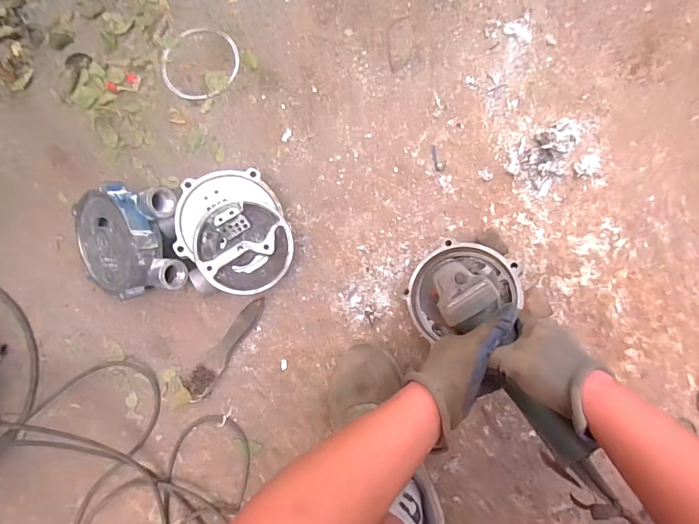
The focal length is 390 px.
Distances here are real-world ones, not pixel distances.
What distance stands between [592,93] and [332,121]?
0.47m

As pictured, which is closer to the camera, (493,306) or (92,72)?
(493,306)

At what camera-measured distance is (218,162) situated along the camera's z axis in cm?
71.4

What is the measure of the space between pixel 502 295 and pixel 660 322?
26.9cm

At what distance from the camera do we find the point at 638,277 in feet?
2.11

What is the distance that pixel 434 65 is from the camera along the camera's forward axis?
722mm

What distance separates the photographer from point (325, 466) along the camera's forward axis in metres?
0.33

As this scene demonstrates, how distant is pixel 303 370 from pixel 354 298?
14.5cm

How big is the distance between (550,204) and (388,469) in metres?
0.52

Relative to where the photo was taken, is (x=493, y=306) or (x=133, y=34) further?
(x=133, y=34)

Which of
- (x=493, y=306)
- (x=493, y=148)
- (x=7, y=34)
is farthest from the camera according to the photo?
(x=7, y=34)

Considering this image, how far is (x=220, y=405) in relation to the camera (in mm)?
642

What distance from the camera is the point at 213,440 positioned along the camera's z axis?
637 millimetres

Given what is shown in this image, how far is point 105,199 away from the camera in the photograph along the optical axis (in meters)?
0.58

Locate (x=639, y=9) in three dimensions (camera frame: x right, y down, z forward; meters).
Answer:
(0.535, -0.467, 0.728)

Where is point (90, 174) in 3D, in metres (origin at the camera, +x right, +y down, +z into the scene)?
(-0.470, -0.158, 0.714)

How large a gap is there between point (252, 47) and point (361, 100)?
23.2cm

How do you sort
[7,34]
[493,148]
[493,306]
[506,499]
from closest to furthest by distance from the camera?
[493,306], [506,499], [493,148], [7,34]

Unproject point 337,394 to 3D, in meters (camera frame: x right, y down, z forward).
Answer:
(-0.018, 0.192, 0.572)

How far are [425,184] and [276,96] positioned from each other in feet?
1.04

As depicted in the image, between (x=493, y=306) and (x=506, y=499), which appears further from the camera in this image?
(x=506, y=499)

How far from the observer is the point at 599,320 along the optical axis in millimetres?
635

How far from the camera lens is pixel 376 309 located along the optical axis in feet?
2.15
